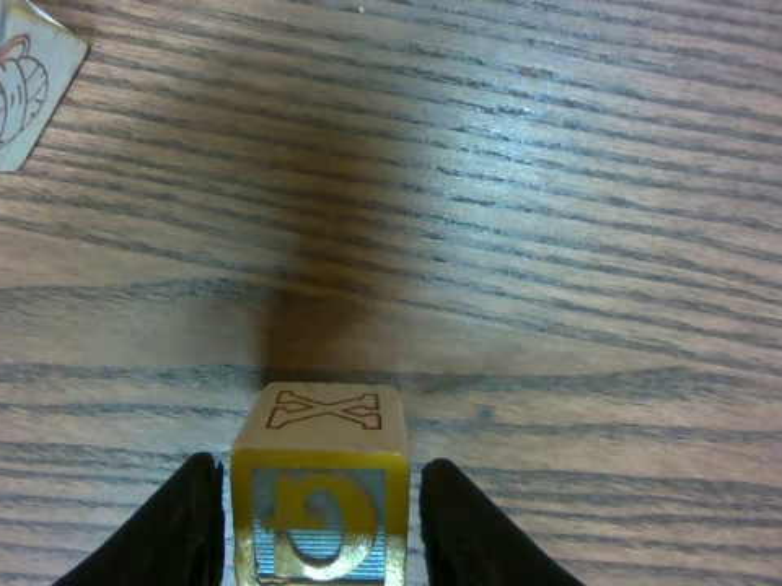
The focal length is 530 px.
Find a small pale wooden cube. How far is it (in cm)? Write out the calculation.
Location: (323, 448)
Edges: (232, 484), (408, 484)
Span in pixels = 408 - 232 = 176 px
Actual span ~ 2.9 cm
Depth = focal length * actual span / span in pixels = 530 * 2.9 / 176 = 8.7 cm
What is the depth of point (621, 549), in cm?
12.0
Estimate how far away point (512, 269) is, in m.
0.11
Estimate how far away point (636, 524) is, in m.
0.12
